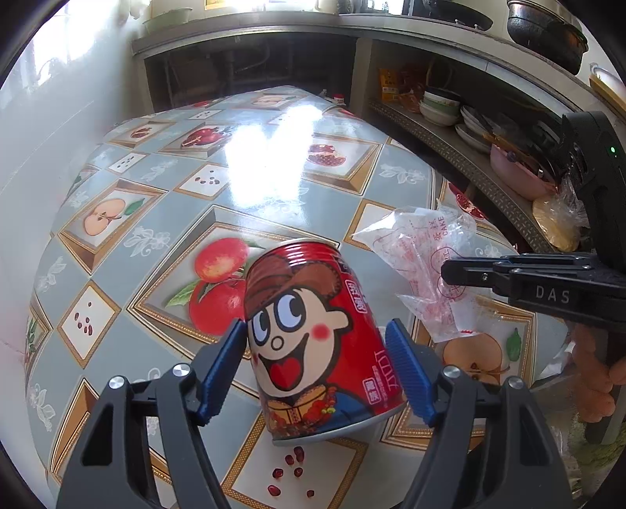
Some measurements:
How far is the spot at (210,443) from where the picture was taken, in m?
0.105 meters
distance camera the spot at (293,210)
(in m)
0.223 meters
From where the camera stands, is the spot at (135,197) or the spot at (348,329) closer?
the spot at (348,329)
